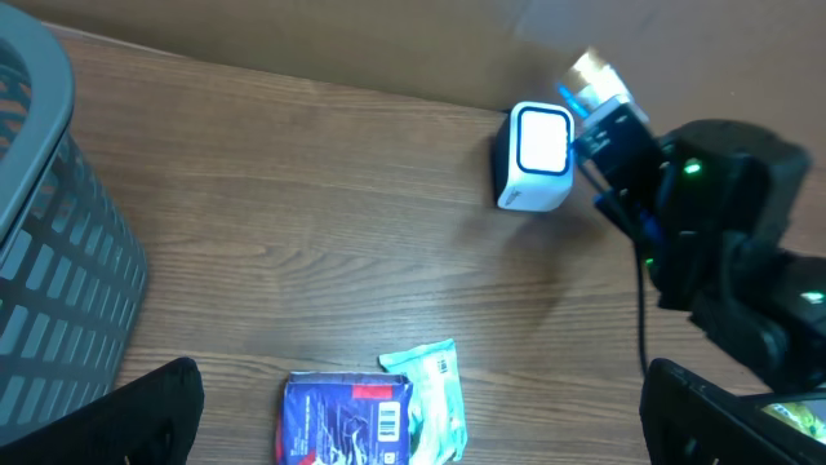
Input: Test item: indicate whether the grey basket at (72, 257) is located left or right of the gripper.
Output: left
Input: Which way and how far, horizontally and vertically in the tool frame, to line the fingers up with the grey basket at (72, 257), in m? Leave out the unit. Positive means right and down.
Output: [-0.236, 0.068]
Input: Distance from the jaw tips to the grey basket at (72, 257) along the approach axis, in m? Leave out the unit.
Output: 0.177
